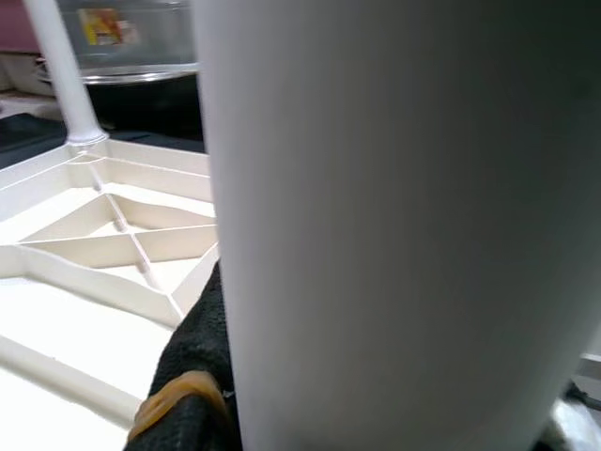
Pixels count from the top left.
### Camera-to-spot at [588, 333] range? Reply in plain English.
The spot at [588, 333] sits about 6.0cm away.

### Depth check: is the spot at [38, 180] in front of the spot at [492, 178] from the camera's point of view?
No

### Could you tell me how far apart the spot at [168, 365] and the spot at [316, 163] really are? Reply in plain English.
The distance is about 4.4cm.

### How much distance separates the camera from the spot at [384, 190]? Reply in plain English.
Depth: 4.6cm.

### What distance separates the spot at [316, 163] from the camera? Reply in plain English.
Roughly 4.7cm from the viewpoint.

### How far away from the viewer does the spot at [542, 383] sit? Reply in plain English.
I'd estimate 6.1cm.

